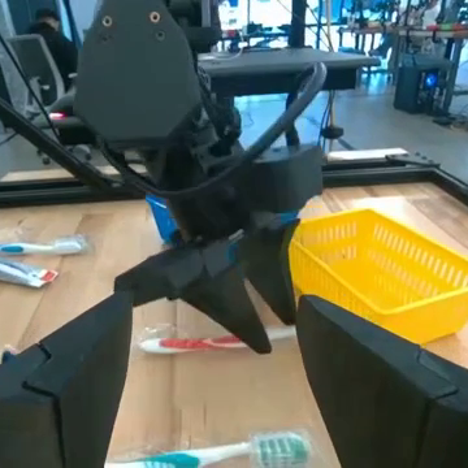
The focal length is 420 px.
(1) Which way should the yellow slotted plastic bin at (367, 264) slide to get closer to the centre of the photo, left or right?
Solution: left
(2) Which way should the camera turn, left or right, for the yellow slotted plastic bin at (367, 264) to leave the frame before whatever is at the centre of the current view does?
Solution: left
